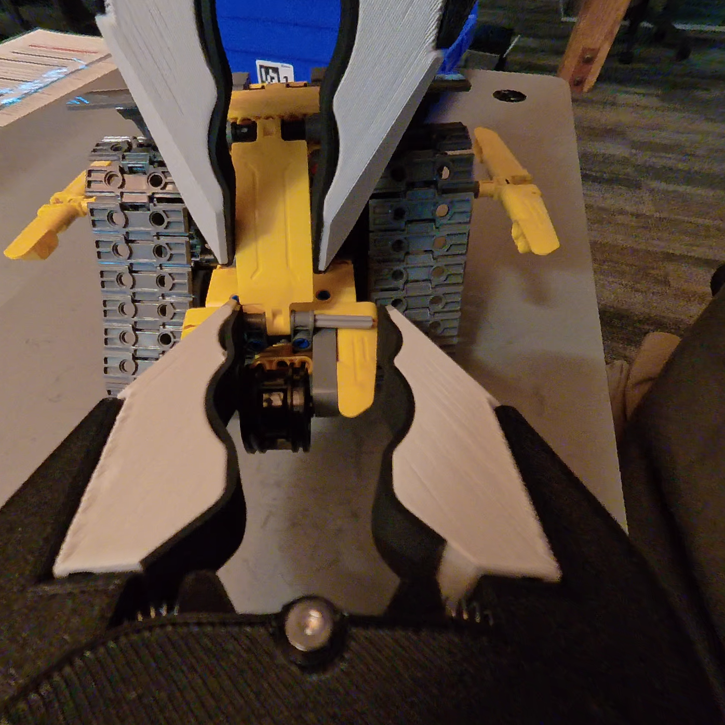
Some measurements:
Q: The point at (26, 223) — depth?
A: Roughly 289 millimeters from the viewpoint.
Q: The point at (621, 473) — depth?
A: Roughly 223 millimeters from the viewpoint.
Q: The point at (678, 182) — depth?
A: Roughly 1890 millimeters from the viewpoint.
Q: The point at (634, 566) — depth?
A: Roughly 68 millimeters from the viewpoint.
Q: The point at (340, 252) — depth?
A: Roughly 165 millimeters from the viewpoint.
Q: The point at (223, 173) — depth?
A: Roughly 104 millimeters from the viewpoint.
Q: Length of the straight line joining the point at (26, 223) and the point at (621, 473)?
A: Roughly 419 millimeters.
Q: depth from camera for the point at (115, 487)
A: Its depth is about 70 millimeters.
